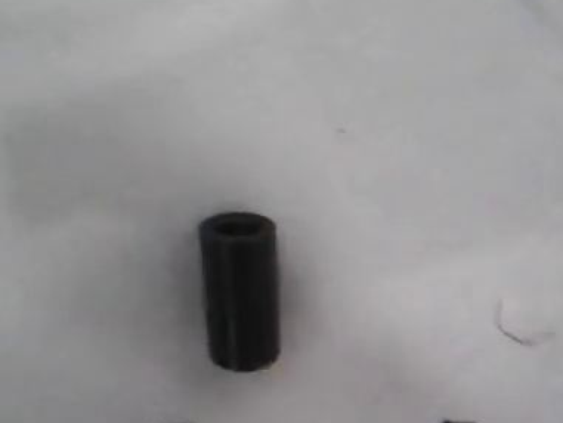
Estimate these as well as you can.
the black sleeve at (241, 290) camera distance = 17 cm
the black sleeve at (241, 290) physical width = 2 cm
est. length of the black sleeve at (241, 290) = 4 cm
